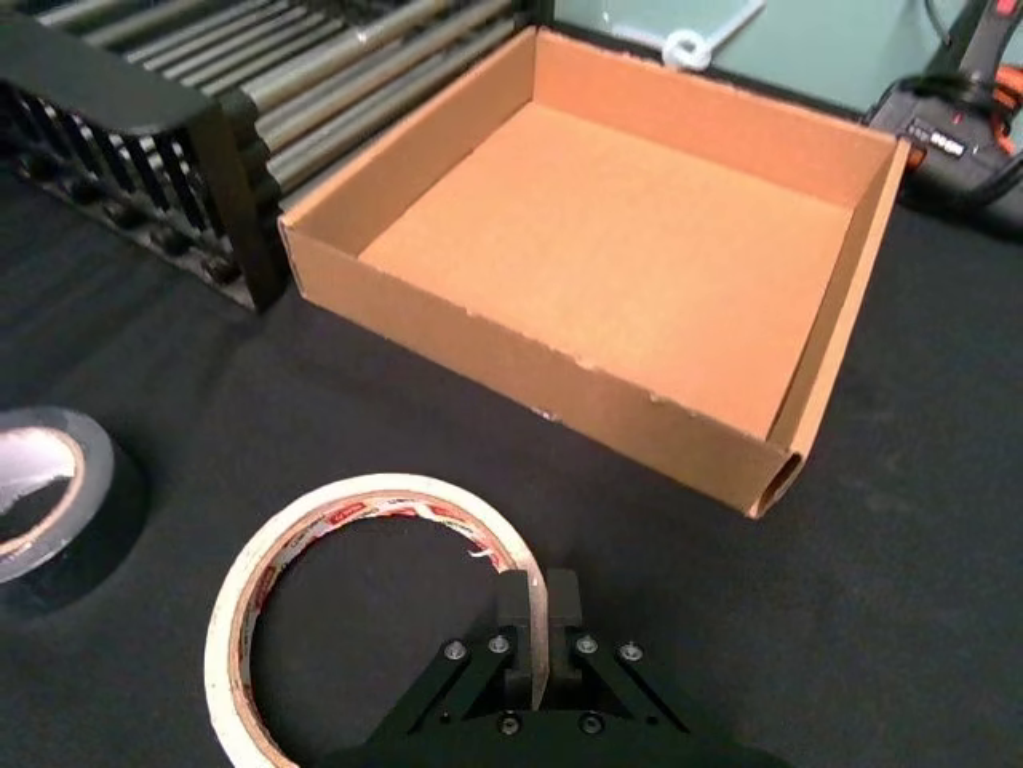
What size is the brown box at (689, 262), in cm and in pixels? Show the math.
True span ≈ 20.1 cm
Endpoints: (403, 121), (846, 339)
Span in the image = √((846 - 403)² + (339 - 121)²) = 494 px
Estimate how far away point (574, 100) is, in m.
0.354
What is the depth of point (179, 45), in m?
0.375
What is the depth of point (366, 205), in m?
0.272
